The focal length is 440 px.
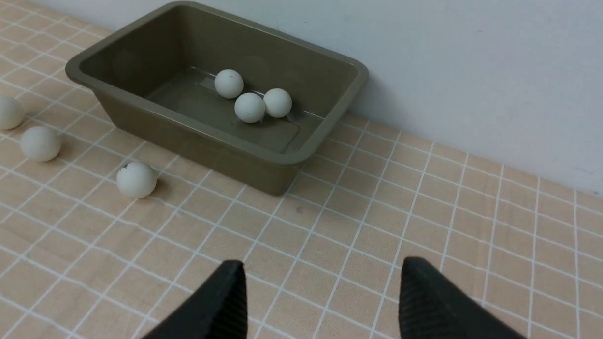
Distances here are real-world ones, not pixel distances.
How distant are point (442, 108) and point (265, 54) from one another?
0.835ft

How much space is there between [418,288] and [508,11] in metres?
0.485

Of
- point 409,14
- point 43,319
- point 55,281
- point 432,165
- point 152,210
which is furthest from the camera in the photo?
point 432,165

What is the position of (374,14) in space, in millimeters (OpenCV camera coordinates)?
(90, -192, 554)

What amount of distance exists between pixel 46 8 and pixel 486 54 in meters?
0.723

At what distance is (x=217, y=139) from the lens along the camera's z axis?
459 millimetres

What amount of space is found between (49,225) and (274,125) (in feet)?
0.963

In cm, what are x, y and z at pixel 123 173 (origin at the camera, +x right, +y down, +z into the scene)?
(-19.2, 0.5, 48.5)

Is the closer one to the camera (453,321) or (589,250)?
(453,321)

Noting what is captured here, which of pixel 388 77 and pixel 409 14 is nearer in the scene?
pixel 409 14

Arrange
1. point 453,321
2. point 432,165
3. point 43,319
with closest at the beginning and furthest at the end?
1. point 453,321
2. point 43,319
3. point 432,165

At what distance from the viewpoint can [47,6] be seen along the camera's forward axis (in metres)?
0.775

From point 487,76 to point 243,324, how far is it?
1.716 feet

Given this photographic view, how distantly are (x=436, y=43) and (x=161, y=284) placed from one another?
0.416 metres

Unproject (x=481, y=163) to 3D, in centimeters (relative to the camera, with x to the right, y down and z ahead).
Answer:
(24.9, -0.8, 61.4)

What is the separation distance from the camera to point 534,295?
46.9 cm

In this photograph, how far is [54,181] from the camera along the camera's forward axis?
0.517m

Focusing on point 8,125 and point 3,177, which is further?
point 8,125

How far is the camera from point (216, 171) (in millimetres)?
548

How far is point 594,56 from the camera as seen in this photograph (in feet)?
1.593

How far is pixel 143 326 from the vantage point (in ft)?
1.327

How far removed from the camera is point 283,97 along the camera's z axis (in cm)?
60.7

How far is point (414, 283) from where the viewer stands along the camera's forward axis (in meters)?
0.102
